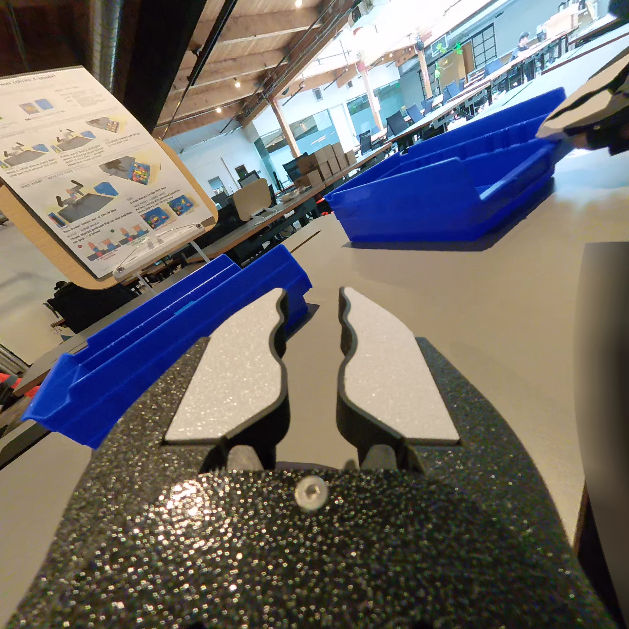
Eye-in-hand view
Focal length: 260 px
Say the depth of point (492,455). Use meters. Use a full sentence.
Point (492,455) lies at roughly 0.06 m from the camera.
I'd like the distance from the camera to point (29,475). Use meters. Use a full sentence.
The range from the camera to point (29,475) is 0.35 m.
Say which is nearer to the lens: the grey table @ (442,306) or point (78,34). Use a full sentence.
In this photo, of the grey table @ (442,306) and point (78,34), the one closer to the camera is the grey table @ (442,306).
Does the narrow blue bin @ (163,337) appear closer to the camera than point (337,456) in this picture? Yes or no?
No.
